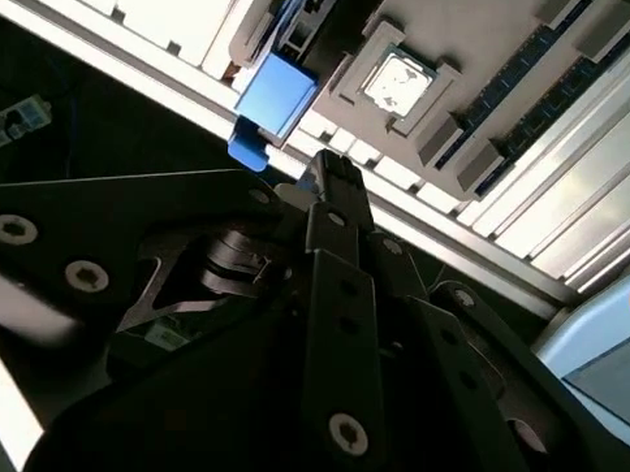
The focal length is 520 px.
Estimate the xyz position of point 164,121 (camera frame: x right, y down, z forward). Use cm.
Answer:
(-36.8, -28.0, 123.3)

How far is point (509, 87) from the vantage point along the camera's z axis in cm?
31.5

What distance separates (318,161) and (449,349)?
0.268 feet

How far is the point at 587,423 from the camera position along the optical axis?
10.1cm

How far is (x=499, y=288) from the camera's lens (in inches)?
17.68

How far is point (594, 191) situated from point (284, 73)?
1.011 ft

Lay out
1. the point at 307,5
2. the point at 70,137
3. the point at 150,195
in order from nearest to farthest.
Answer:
the point at 150,195 → the point at 307,5 → the point at 70,137

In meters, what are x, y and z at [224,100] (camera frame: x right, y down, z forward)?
(-0.063, -0.094, 0.353)

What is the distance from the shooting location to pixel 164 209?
9.5cm

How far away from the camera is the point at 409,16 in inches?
12.27

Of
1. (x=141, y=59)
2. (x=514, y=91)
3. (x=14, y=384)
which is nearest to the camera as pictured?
(x=14, y=384)

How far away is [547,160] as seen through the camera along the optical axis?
380mm

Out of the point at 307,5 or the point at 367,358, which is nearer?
the point at 367,358

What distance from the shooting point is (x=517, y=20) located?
1.034 ft

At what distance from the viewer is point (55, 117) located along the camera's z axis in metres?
1.216

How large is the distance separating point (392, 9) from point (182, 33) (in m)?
0.134

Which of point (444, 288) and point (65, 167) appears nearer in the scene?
point (444, 288)

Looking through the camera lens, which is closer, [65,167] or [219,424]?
[219,424]

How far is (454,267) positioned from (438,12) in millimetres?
209

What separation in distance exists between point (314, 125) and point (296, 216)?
247mm

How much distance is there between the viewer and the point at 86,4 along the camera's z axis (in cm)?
31.5

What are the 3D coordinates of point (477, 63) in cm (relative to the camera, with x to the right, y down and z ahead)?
(10.3, -11.1, 33.0)
